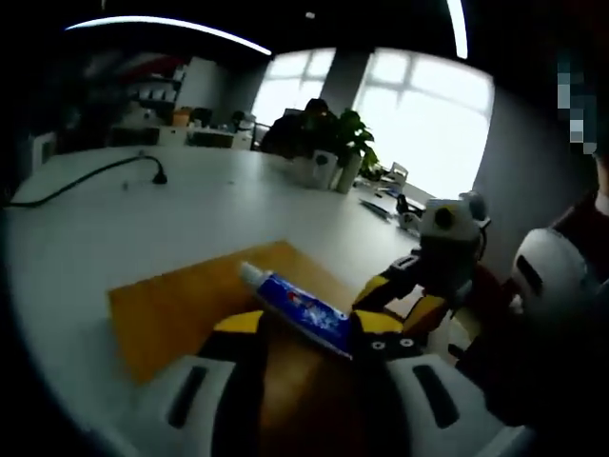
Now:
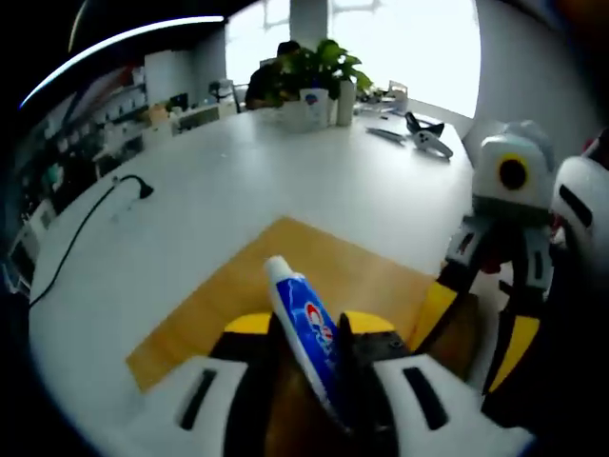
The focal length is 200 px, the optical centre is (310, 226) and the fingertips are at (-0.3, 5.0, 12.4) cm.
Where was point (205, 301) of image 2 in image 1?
[202, 275]
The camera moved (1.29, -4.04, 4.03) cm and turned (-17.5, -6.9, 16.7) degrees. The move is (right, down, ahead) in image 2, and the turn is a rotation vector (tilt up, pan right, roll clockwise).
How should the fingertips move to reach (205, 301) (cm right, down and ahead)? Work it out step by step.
In image 1: (202, 275)
Lens distortion: large, but it has little effect on this depth
With the camera's turn undone = (202, 275) rotated by (17.5, 6.9, -16.7) degrees = (243, 236)
Parallax in y = 236 - 301 = -65 px
Pixels from centre = 236 - 226 = 10 px
Depth = (focal length × move down - pixels from centre × move ahead) / parallax = (200 × (-4.04) - 10 × 4.03) / (-65) = (-808 - 40.3) / (-65) = -848.3 / (-65) = 13.1 cm
Right of the camera ≈ -8.2 cm
Down from the camera ≈ 5.7 cm
Offset = (right, down, depth) - fingertips = (-8.2, 5.7, 13.1) - (-0.3, 5.0, 12.4) = (-7.9, 0.7, 0.7) cm
Is that point where the fingertips would close? no
